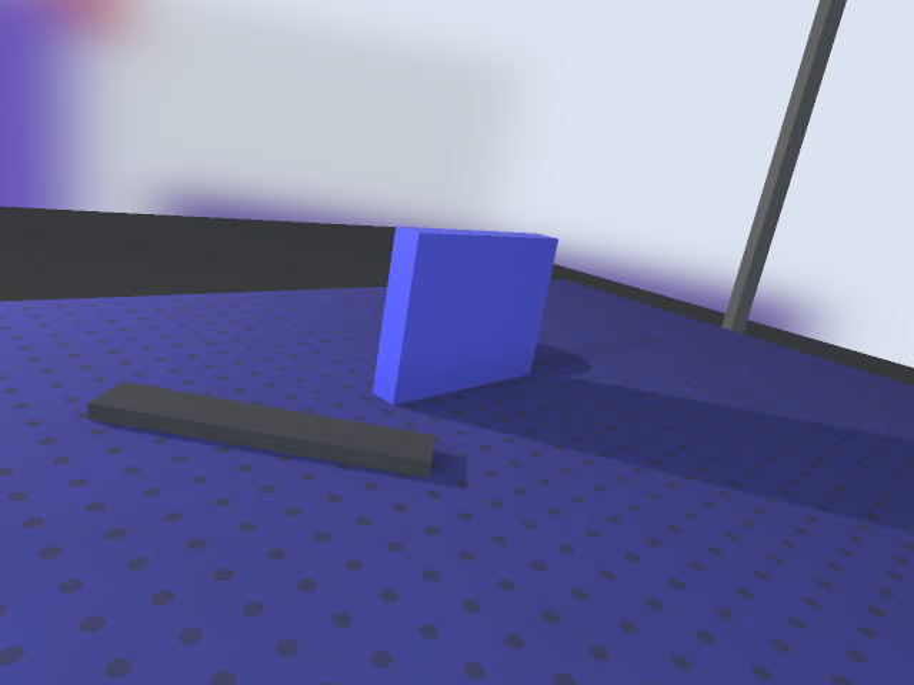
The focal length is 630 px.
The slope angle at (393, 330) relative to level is 90°.
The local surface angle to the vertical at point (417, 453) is 88°.
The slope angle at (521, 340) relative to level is 90°.
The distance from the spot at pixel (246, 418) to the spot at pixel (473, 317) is 18.2 centimeters.
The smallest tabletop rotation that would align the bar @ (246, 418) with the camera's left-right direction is 2°.
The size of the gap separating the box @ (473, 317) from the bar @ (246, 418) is 5.6 centimeters.
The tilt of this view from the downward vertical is 74°.
